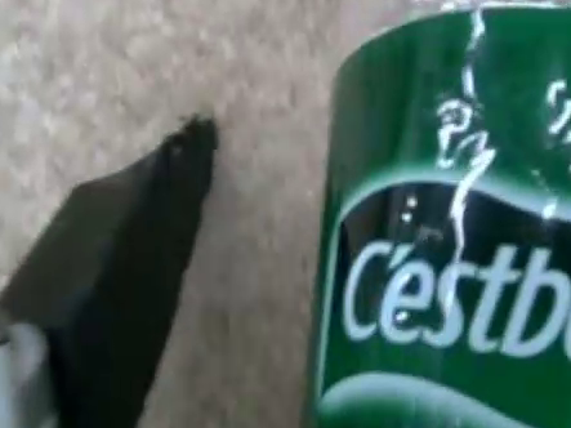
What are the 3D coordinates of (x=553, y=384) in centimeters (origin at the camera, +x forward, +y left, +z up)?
(6.6, -3.0, -1.4)

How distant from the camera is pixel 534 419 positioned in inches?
2.62

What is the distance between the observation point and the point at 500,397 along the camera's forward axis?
0.068m

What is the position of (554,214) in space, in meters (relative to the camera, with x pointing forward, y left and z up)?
(0.068, -0.031, 0.000)

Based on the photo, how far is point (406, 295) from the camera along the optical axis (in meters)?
0.075

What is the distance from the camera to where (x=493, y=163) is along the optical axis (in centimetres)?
7.2

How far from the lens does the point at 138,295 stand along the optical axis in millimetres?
104

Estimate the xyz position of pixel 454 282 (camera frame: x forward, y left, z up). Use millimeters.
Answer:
(72, -20, -6)

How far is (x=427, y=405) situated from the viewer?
7.2cm

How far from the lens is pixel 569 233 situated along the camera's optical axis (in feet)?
0.222

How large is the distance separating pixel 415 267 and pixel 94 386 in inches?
1.83

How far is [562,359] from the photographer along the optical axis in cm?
6.6

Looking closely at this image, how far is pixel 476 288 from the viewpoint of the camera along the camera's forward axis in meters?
0.071
